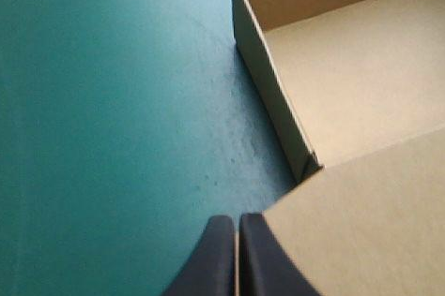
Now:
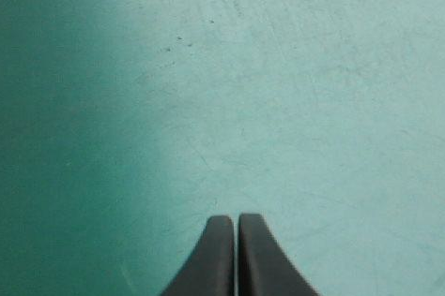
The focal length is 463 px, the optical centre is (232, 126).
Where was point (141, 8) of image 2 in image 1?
[175, 156]
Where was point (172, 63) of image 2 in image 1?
[200, 207]
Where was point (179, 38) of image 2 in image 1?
[205, 184]
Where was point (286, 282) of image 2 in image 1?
on the gripper
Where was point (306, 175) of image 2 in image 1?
out of view
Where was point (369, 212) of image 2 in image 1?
out of view
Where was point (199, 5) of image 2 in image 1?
[221, 151]
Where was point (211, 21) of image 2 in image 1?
[231, 166]
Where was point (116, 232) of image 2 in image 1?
out of view
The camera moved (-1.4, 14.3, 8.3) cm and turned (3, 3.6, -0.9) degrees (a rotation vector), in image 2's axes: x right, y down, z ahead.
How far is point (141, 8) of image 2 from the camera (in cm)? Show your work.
Same point in image 1: (175, 156)
Lens distortion: small
With the camera's turn undone = (175, 156) rotated by (-3, -3.6, 0.9) degrees = (144, 180)
Disparity in y = 180 - 8 = 172 px
Pixels from centre = 180 - 126 = 54 px
Depth = (focal length * move down - pixels from centre * move ahead) / disparity = (463 * 14.3 - 54 * 8.3) / 172 = (6620.9 - 448.2) / 172 = 6172.7 / 172 = 35.9 cm
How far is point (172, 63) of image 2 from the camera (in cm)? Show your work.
Same point in image 1: (200, 207)
Lens distortion: small
With the camera's turn undone = (200, 207) rotated by (-3, -3.6, 0.9) degrees = (169, 232)
Disparity in y = 232 - 63 = 169 px
Pixels from centre = 232 - 126 = 106 px
Depth = (focal length * move down - pixels from centre * move ahead) / disparity = (463 * 14.3 - 106 * 8.3) / 169 = (6620.9 - 879.8) / 169 = 5741.1 / 169 = 34.0 cm
